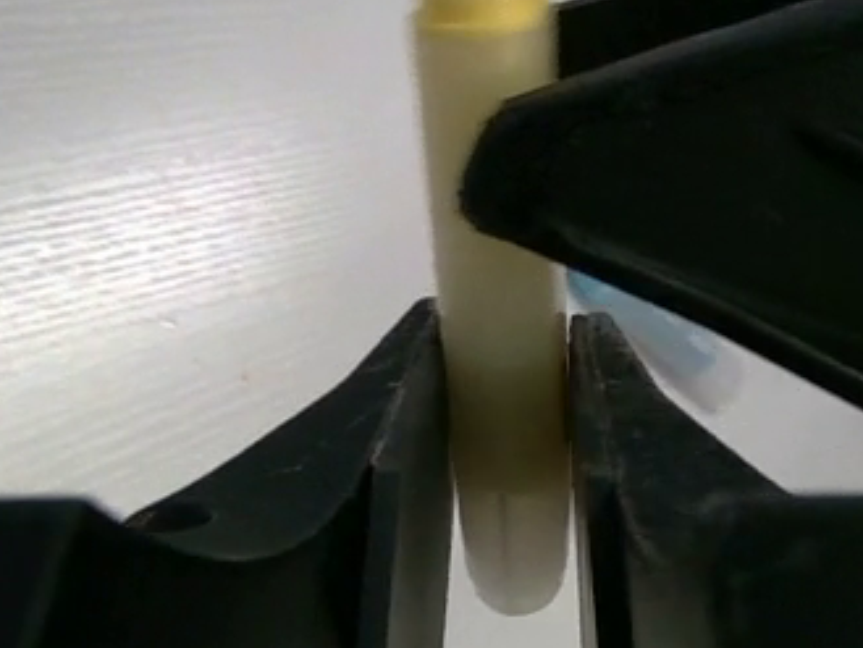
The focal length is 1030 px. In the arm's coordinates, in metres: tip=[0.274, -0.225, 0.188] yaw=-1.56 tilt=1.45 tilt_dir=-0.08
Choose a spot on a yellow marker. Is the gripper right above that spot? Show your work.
Yellow marker: pixel (486, 17)
Going straight down, the gripper lands at: (515, 326)
Offset right in the picture ≈ -0.034 m
Offset up in the picture ≈ 0.010 m
Picture right, in the arm's axes = (cos(yaw), sin(yaw)) = (cos(-1.56), sin(-1.56)) = (0.011, -1.000)
Picture up, in the arm's axes = (-sin(yaw), cos(yaw)) = (1.000, 0.011)
Move = offset right * picture right + offset up * picture up = -0.034 * (0.011, -1.000) + 0.010 * (1.000, 0.011) = (0.010, 0.034) m
Target = tip + move = (0.274, -0.225) + (0.010, 0.034) = (0.284, -0.191) m
Length of the move = sqrt(0.010^2 + 0.034^2) = 0.035 m
Lined up (within 0.02 m)? 0.035 >= 0.02, so no
